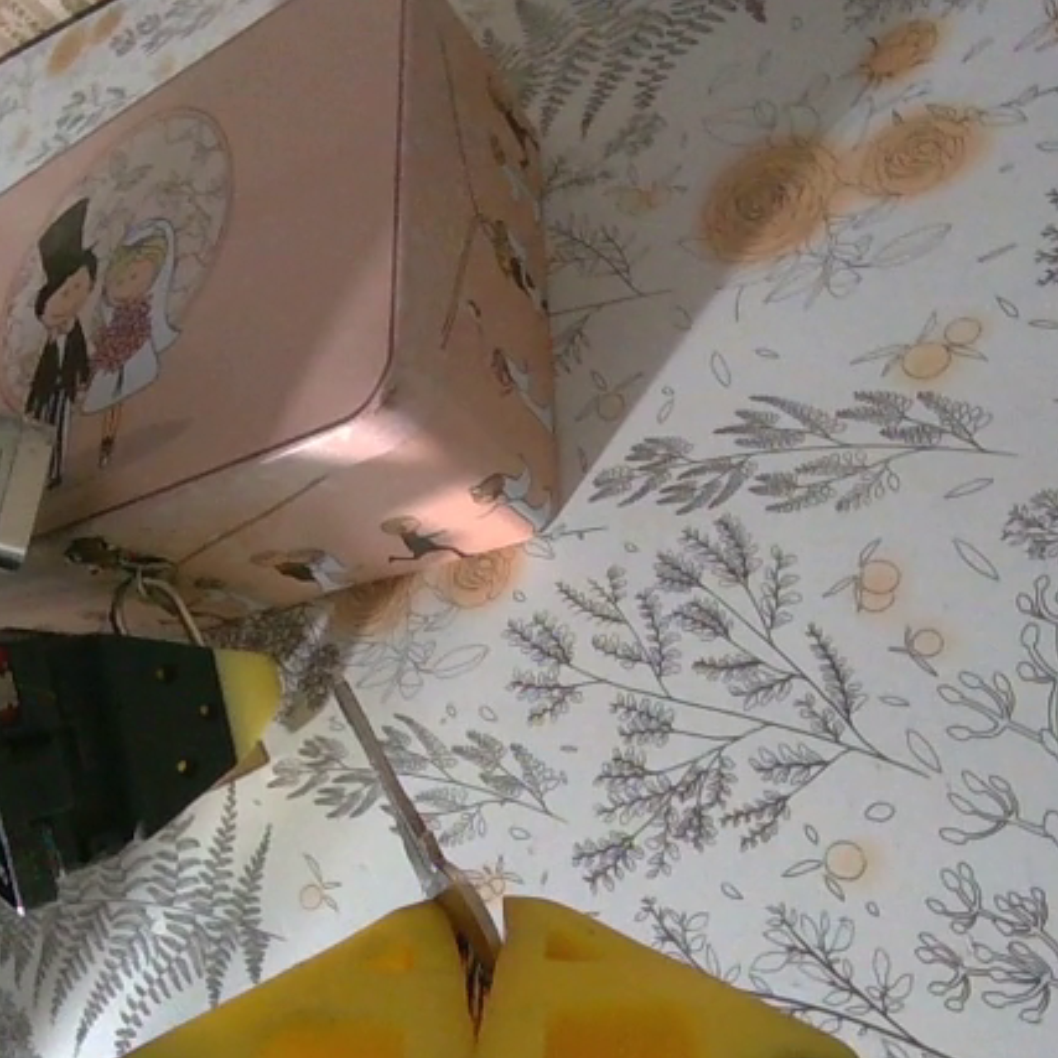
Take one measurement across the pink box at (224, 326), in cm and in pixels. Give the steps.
Physical size ≈ 19.1 cm
Edge pixels: (204, 60), (247, 611)
Size in pixels = √((247 − 204)² + (611 − 60)²) = 553 px
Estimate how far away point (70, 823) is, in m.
0.250
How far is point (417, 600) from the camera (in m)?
0.317
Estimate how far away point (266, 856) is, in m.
0.317
